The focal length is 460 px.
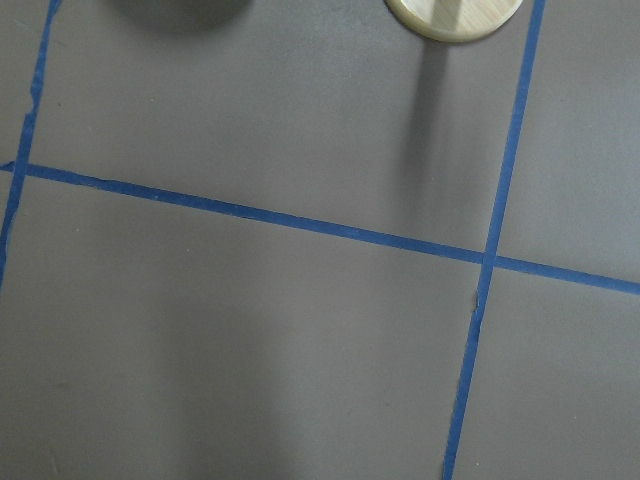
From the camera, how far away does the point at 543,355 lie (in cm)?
40.3

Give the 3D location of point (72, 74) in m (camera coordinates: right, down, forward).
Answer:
(-0.205, -0.135, 0.380)

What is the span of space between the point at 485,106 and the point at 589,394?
0.269m

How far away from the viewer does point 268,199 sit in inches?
15.33

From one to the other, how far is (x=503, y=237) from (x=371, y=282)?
0.121 meters

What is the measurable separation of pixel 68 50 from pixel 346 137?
24.0cm

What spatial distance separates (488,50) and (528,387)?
0.965ft

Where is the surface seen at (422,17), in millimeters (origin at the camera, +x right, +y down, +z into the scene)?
(85, -186, 389)

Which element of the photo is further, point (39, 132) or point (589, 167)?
point (589, 167)

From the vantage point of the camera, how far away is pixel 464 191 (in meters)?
0.398

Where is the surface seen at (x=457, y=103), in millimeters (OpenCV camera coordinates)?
(117, -116, 397)

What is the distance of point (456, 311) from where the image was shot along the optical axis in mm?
399

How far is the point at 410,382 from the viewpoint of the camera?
0.398m

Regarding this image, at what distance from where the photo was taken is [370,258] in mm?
394

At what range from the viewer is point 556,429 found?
40.5cm

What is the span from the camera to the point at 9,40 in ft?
1.237

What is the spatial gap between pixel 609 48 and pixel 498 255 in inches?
8.13

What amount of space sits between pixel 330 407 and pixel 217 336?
0.372 ft

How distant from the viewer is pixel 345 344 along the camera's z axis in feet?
1.293
